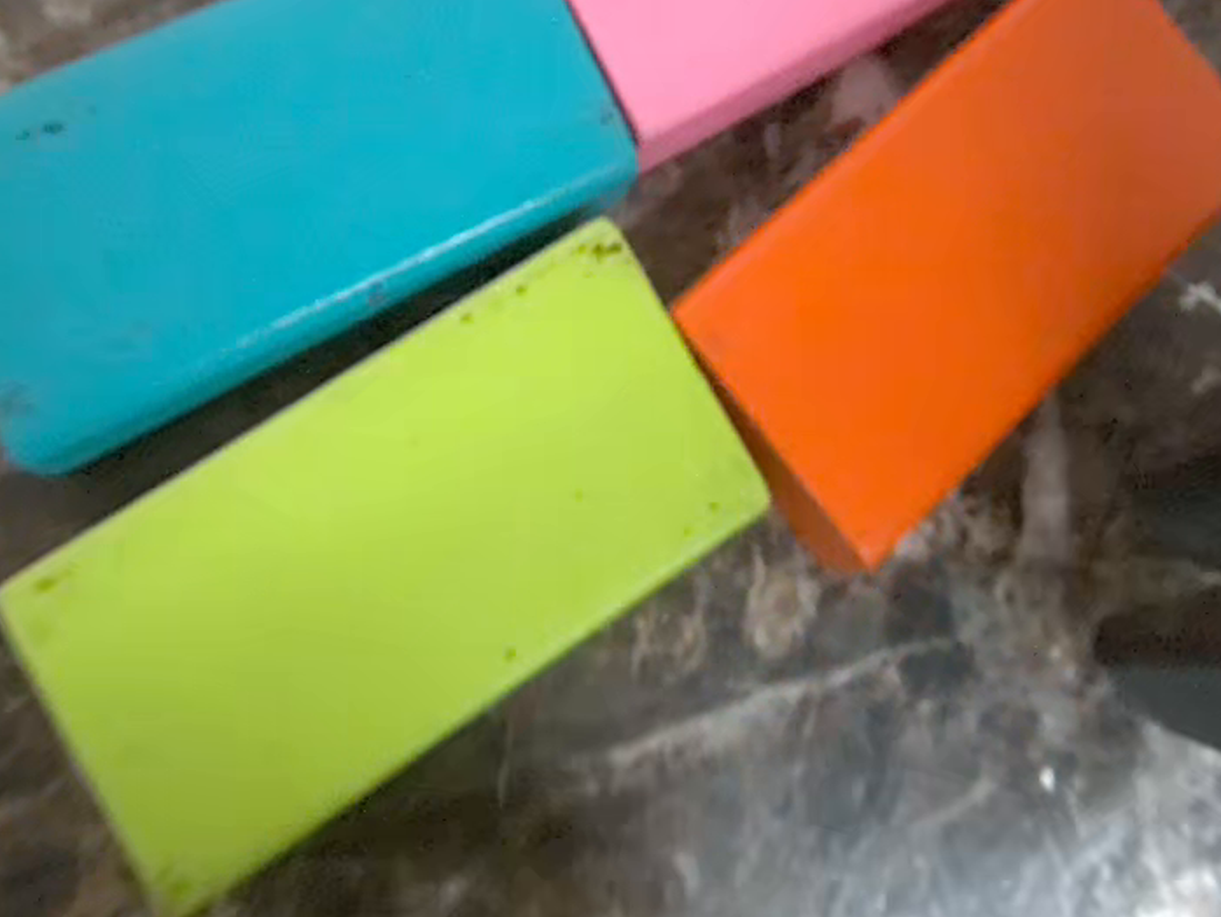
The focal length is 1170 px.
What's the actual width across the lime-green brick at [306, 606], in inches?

1.2 in.

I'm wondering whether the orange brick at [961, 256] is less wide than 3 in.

Yes.

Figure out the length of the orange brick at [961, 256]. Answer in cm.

6.2 cm.

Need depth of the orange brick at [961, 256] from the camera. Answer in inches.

4.5 in.

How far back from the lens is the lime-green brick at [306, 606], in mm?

100 mm.

